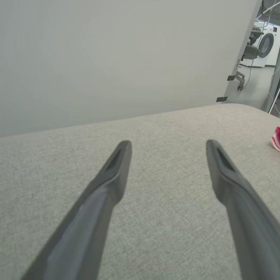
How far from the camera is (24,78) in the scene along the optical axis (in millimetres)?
449

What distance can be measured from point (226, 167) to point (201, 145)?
0.745 ft

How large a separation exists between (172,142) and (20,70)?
379mm

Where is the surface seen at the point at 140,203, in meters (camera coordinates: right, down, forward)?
(0.001, 0.064, 0.197)

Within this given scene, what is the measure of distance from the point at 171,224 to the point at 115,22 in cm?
46.6

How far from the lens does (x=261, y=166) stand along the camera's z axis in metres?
0.27

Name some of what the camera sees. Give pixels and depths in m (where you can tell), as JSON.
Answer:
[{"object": "plain pale wall panel", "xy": [68, 58], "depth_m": 0.462}, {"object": "washing machine", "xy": [264, 44]}]

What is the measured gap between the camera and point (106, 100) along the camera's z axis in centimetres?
56.0

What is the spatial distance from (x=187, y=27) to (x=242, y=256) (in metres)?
0.61

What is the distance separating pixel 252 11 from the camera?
0.59m

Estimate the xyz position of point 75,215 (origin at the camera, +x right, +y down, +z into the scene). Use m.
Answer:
(-0.022, 0.025, 0.067)

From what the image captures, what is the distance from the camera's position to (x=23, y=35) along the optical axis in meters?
0.40

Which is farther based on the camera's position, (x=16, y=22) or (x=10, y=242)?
(x=16, y=22)

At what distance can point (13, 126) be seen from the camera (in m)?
0.50

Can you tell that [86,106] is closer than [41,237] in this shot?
No

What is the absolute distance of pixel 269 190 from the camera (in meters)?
0.23

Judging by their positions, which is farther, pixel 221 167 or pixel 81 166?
pixel 81 166

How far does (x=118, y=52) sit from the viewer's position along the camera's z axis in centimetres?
49.7
